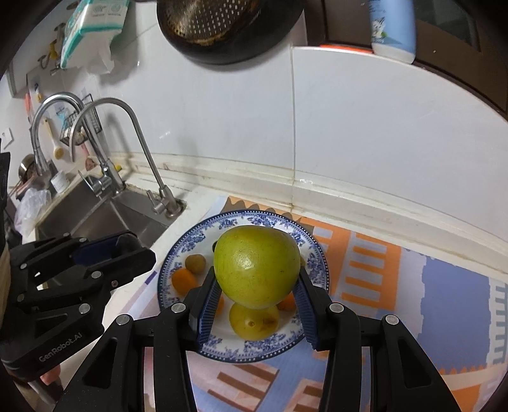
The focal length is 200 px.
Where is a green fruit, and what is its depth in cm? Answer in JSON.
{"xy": [256, 260], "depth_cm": 9.0}
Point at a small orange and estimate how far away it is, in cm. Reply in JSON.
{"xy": [184, 280], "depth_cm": 21.5}
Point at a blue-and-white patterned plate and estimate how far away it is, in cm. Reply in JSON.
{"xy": [226, 346], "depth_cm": 17.1}
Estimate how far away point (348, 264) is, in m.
0.236
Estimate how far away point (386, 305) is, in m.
0.186
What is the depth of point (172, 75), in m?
0.250
